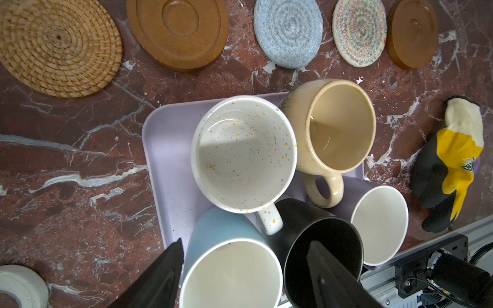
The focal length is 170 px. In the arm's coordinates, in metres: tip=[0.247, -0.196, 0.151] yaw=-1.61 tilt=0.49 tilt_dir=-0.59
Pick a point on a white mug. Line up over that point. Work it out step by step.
White mug: pixel (244, 153)
Where the gripper would land: (214, 188)
Offset right in the picture: about 0.038 m
Offset up in the picture: about 0.044 m
Picture right, in the arm's axes = (cos(yaw), sin(yaw)) = (cos(-1.61), sin(-1.61)) = (-0.039, -0.999)
Picture up, in the arm's axes = (-sin(yaw), cos(yaw)) = (0.999, -0.039)
Move = offset right * picture right + offset up * picture up = 0.038 * (-0.039, -0.999) + 0.044 * (0.999, -0.039) = (0.042, -0.040) m
New position = tip + move = (0.247, -0.196) + (0.042, -0.040) = (0.289, -0.236) m
Length of the move = sqrt(0.042^2 + (-0.040)^2) = 0.058 m
Lined up before the move (within 0.02 m)? 0.058 >= 0.02, so no
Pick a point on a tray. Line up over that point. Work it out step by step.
Tray: pixel (170, 124)
Where the gripper would land: (214, 188)
Offset right in the picture: about -0.053 m
Offset up in the picture: about 0.078 m
Picture right, in the arm's axes = (cos(yaw), sin(yaw)) = (cos(-1.61), sin(-1.61)) = (-0.039, -0.999)
Picture up, in the arm's axes = (-sin(yaw), cos(yaw)) = (0.999, -0.039)
Move = offset right * picture right + offset up * picture up = -0.053 * (-0.039, -0.999) + 0.078 * (0.999, -0.039) = (0.080, 0.050) m
New position = tip + move = (0.247, -0.196) + (0.080, 0.050) = (0.327, -0.146) m
Length of the move = sqrt(0.080^2 + 0.050^2) = 0.094 m
Lined up before the move (within 0.02 m)? 0.094 >= 0.02, so no
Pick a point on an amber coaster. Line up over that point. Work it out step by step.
Amber coaster: pixel (180, 29)
Where the gripper would land: (214, 188)
Offset right in the picture: about -0.038 m
Offset up in the picture: about 0.181 m
Picture right, in the arm's axes = (cos(yaw), sin(yaw)) = (cos(-1.61), sin(-1.61)) = (-0.039, -0.999)
Picture up, in the arm's axes = (-sin(yaw), cos(yaw)) = (0.999, -0.039)
Move = offset right * picture right + offset up * picture up = -0.038 * (-0.039, -0.999) + 0.181 * (0.999, -0.039) = (0.182, 0.031) m
New position = tip + move = (0.247, -0.196) + (0.182, 0.031) = (0.429, -0.165) m
Length of the move = sqrt(0.182^2 + 0.031^2) = 0.185 m
Lined up before the move (within 0.02 m)? 0.185 >= 0.02, so no
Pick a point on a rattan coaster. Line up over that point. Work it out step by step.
Rattan coaster: pixel (60, 42)
Where the gripper would land: (214, 188)
Offset right in the picture: about -0.153 m
Offset up in the picture: about 0.153 m
Picture right, in the arm's axes = (cos(yaw), sin(yaw)) = (cos(-1.61), sin(-1.61)) = (-0.039, -0.999)
Picture up, in the arm's axes = (-sin(yaw), cos(yaw)) = (0.999, -0.039)
Move = offset right * picture right + offset up * picture up = -0.153 * (-0.039, -0.999) + 0.153 * (0.999, -0.039) = (0.159, 0.147) m
New position = tip + move = (0.247, -0.196) + (0.159, 0.147) = (0.406, -0.049) m
Length of the move = sqrt(0.159^2 + 0.147^2) = 0.217 m
Lined up before the move (within 0.02 m)? 0.217 >= 0.02, so no
